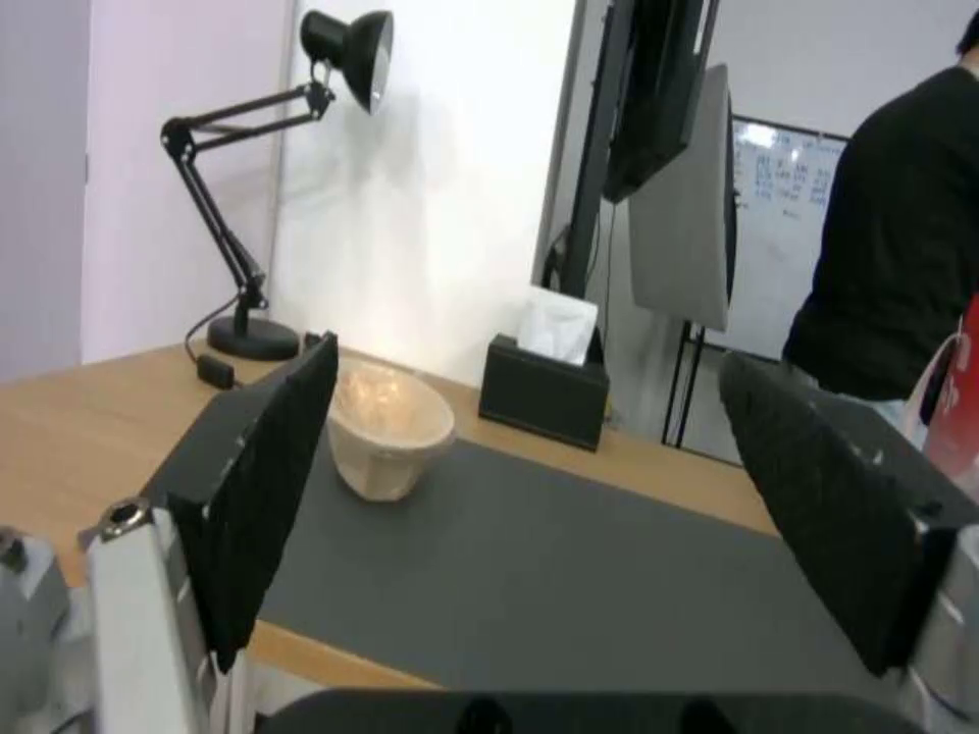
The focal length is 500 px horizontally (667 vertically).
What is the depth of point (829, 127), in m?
2.477
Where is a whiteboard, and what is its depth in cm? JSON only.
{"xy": [783, 164], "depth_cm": 244.5}
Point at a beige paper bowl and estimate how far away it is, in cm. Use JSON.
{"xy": [389, 421], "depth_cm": 58.8}
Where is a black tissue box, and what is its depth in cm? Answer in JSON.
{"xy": [535, 394], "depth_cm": 78.0}
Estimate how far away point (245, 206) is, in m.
0.950
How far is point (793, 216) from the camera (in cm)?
246.7
